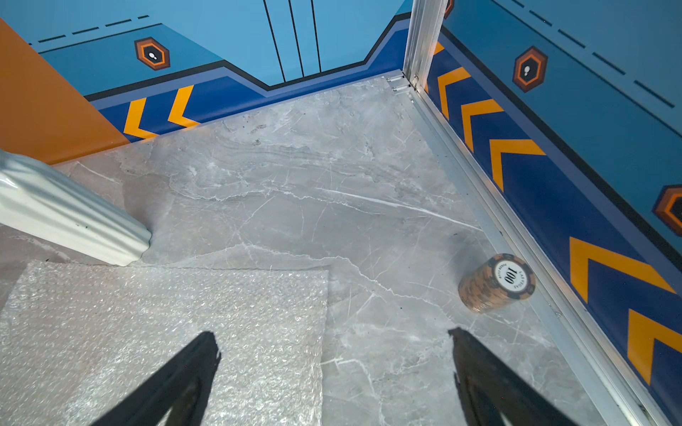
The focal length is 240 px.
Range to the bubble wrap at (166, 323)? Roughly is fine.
29 centimetres.
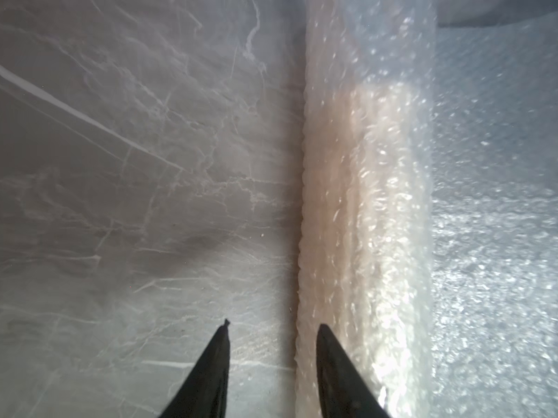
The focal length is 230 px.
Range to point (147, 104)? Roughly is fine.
14 centimetres.
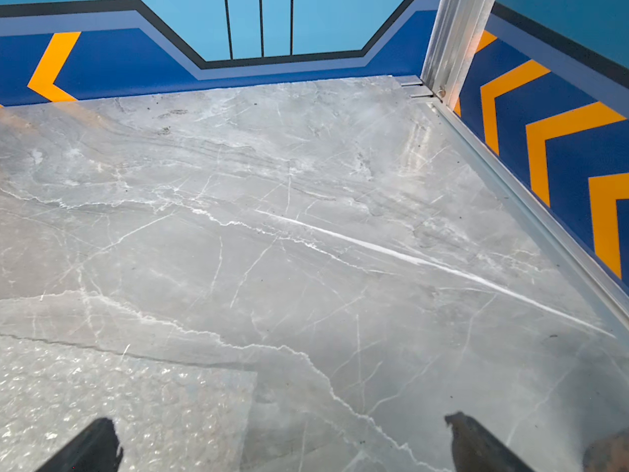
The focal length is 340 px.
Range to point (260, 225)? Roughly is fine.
25 centimetres.
